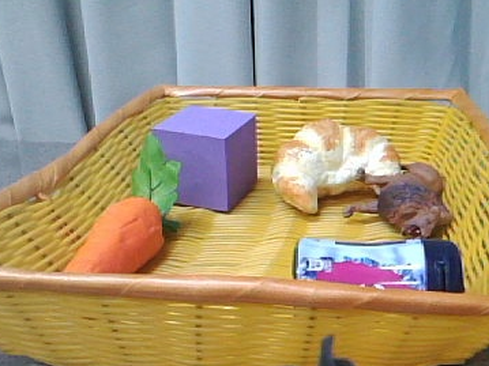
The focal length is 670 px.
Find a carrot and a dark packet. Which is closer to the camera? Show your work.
Carrot: pixel (119, 240), depth ≈ 38.4 cm
Dark packet: pixel (382, 264), depth ≈ 31.0 cm
Comparison: 31.0 < 38.4
Closer to the camera: dark packet
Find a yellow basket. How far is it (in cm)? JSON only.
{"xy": [240, 317], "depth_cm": 26.5}
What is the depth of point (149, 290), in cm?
25.7
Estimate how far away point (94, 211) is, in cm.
44.5
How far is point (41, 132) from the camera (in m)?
0.785
